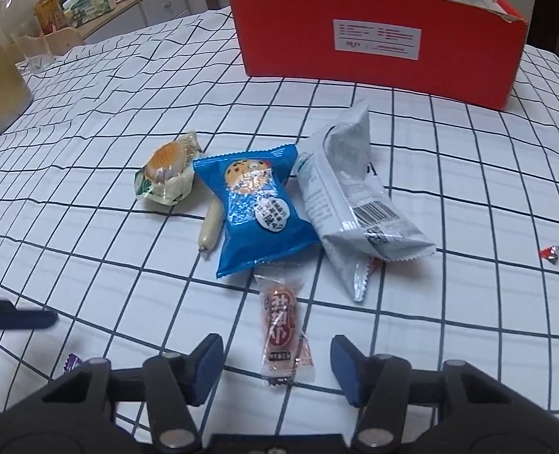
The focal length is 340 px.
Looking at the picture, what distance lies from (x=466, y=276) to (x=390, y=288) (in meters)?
0.051

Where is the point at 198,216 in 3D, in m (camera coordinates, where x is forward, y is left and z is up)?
(0.233, 0.057, 0.008)

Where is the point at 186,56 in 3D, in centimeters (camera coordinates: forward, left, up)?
(42.4, 13.1, 24.7)

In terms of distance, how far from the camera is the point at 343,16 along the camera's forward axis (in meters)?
0.259

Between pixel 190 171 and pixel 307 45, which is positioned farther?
pixel 307 45

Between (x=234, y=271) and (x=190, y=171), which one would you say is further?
(x=190, y=171)

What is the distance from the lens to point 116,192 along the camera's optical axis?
265mm

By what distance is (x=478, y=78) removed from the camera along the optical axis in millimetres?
259

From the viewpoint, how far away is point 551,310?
15.6 centimetres

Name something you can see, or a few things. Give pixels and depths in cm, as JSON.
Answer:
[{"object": "brown snack bar", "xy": [283, 328], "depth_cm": 16.7}]

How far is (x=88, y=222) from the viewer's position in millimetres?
249

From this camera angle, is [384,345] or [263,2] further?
[263,2]

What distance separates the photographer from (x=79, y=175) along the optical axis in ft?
0.953

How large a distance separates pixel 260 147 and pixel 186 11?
1.147 m

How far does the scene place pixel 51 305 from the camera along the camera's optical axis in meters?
0.204

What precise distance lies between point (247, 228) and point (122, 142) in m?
0.210

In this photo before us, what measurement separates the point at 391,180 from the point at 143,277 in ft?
0.607

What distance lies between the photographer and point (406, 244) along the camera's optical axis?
0.160 meters
